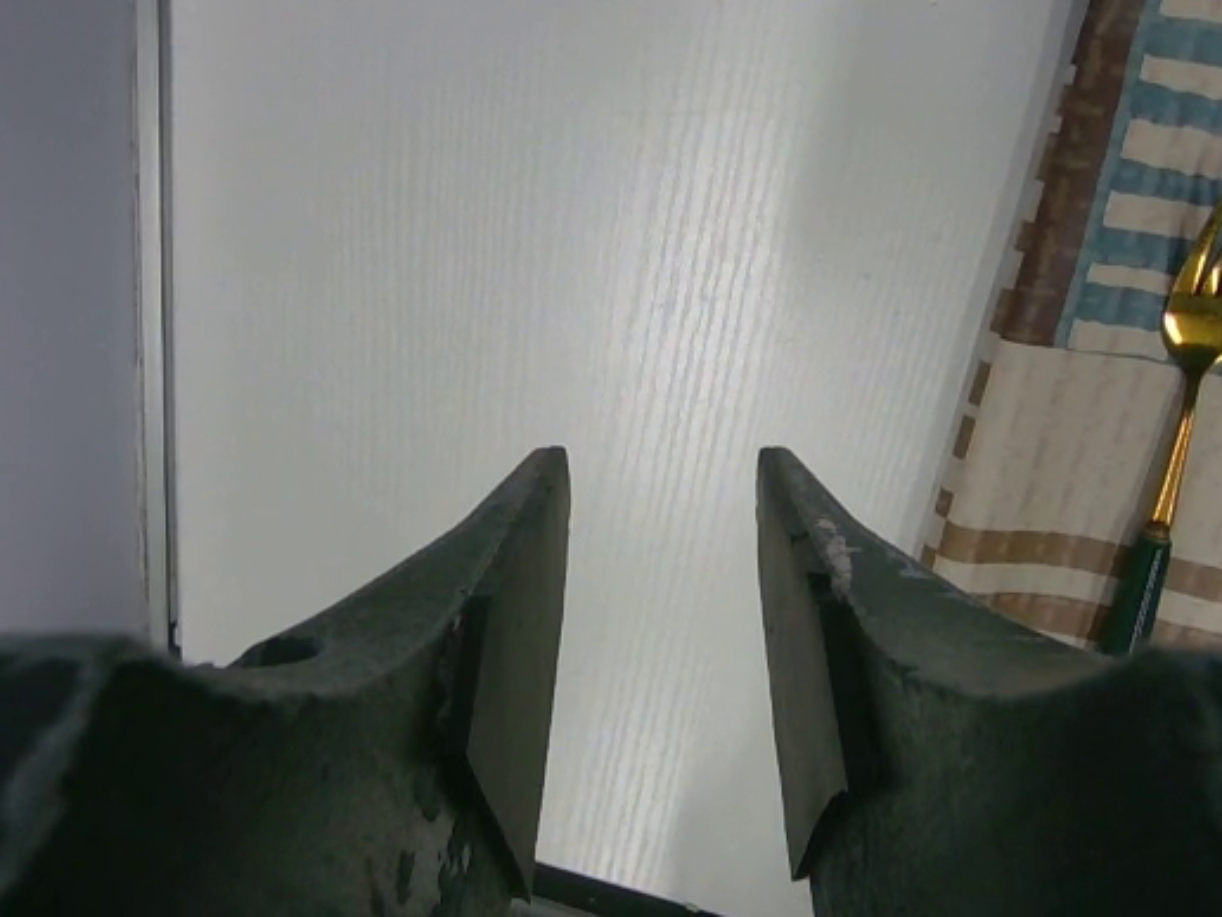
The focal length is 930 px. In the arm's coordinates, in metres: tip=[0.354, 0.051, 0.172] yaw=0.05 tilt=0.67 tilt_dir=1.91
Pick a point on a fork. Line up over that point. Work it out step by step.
Fork: pixel (1211, 304)
Going straight down, the gripper lands at: (768, 290)
Offset right in the image ≈ 0.131 m
Offset up in the image ≈ 0.000 m
Image right, in the arm's axes = (cos(yaw), sin(yaw)) = (cos(0.05), sin(0.05)) = (0.999, 0.050)
Image up, in the arm's axes = (-sin(yaw), cos(yaw)) = (-0.050, 0.999)
Move = offset right · image right + offset up · image up = 0.131 · (0.999, 0.050) + 0.000 · (-0.050, 0.999) = (0.131, 0.007) m
Target = tip + move = (0.354, 0.051) + (0.131, 0.007) = (0.485, 0.058) m
Distance to move = √(0.131² + 0.007²) = 0.131 m
Lined up before the move (within 0.02 m)? 0.131 ≥ 0.02, so no
